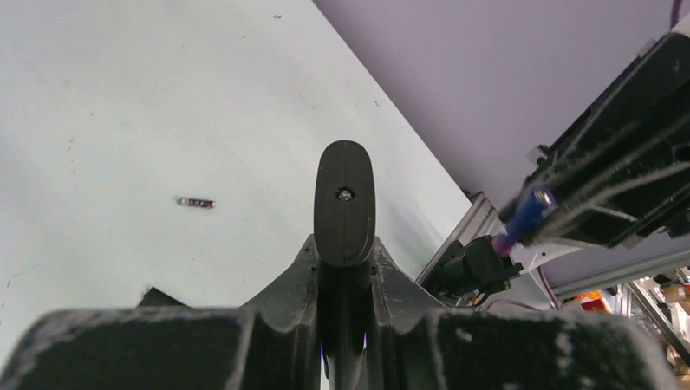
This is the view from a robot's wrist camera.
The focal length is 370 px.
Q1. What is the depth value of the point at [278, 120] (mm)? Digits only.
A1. 634

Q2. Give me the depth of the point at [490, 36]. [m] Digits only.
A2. 0.741

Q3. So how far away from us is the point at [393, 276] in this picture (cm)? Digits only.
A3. 9.8

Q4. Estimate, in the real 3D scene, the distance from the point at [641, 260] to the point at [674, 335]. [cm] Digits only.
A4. 63.9

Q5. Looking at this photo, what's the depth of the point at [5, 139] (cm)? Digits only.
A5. 39.6

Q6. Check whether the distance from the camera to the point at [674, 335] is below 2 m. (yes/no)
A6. yes

